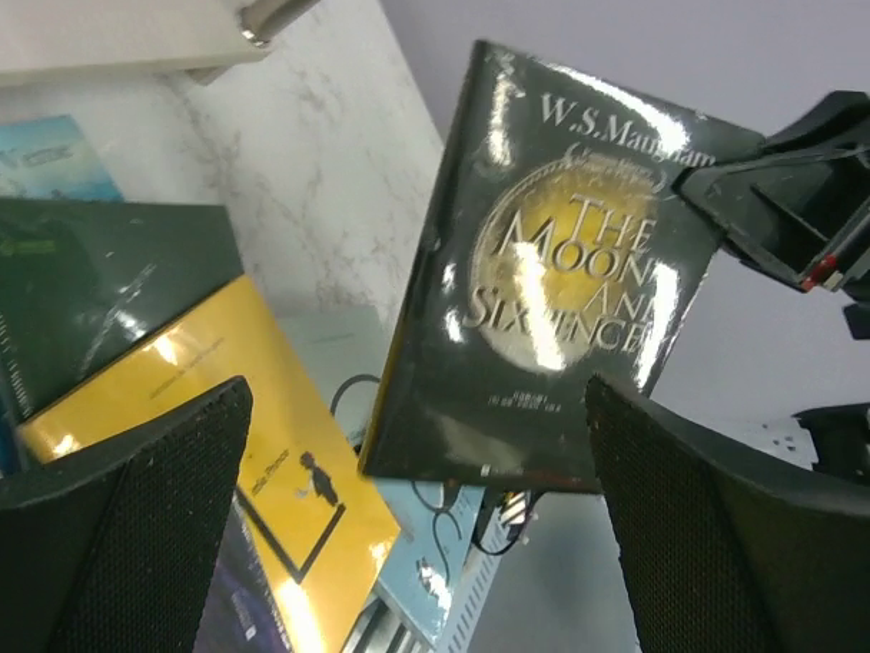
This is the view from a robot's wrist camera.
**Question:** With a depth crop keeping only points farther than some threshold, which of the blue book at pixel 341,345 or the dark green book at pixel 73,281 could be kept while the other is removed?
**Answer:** The blue book

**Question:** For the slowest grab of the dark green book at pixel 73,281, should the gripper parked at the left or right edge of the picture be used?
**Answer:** Right

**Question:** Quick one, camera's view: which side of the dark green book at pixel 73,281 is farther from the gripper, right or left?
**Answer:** Left

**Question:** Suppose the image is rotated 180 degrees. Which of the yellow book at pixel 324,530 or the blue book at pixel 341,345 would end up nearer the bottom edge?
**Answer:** The blue book

